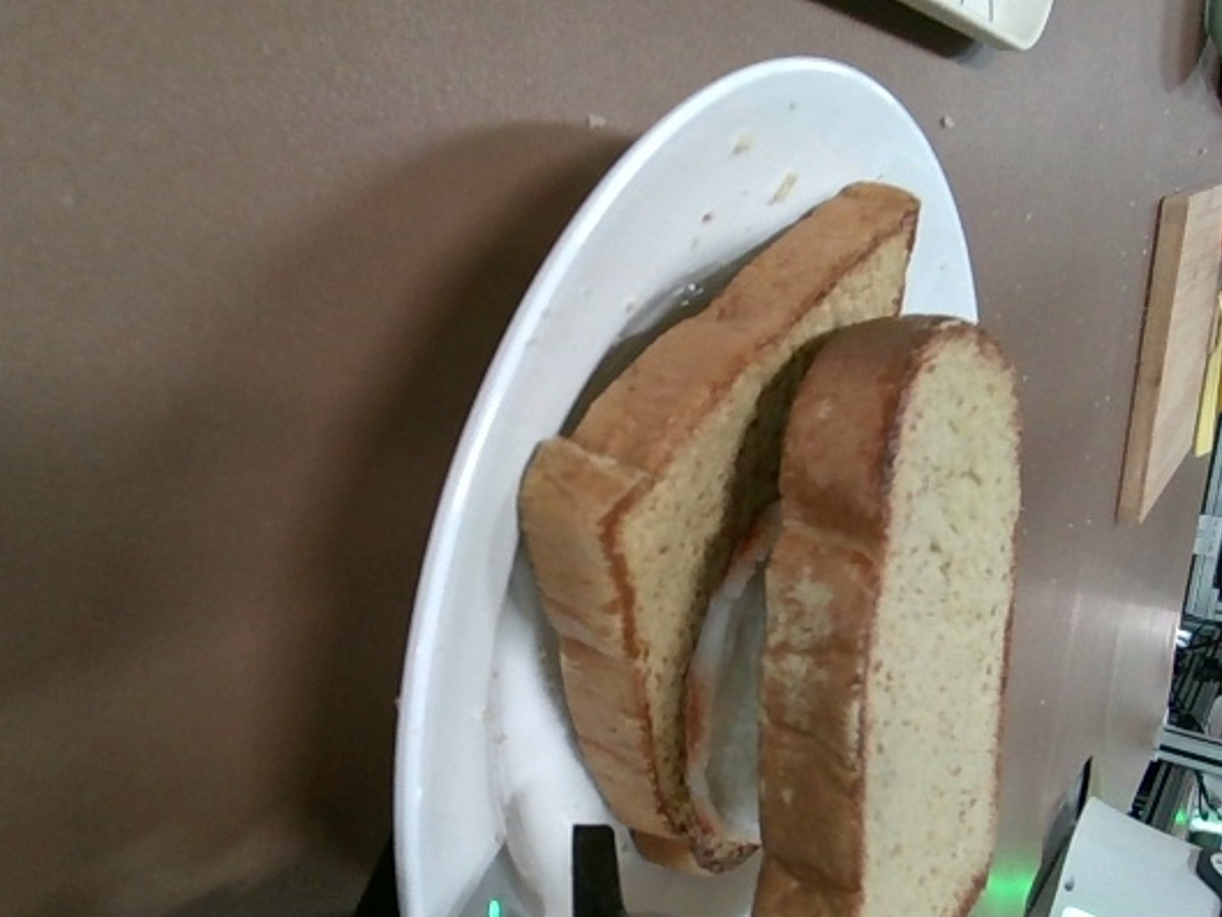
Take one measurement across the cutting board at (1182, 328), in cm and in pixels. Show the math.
True span ≈ 23.6 cm
Endpoints: (1156, 500), (1204, 190)
Span in pixels = √((1204 - 1156)² + (500 - 190)²) = 314 px
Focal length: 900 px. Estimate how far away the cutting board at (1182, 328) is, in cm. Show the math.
Depth = focal length × true span / span in pixels = 900 × 23.6 / 314 = 67.6 cm
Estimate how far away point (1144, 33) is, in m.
0.481
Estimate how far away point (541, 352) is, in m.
0.115
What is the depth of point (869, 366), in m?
0.149
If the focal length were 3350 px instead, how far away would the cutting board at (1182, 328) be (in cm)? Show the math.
Depth = focal length × true span / span in pixels = 3350 × 23.6 / 314 = 251.8 cm
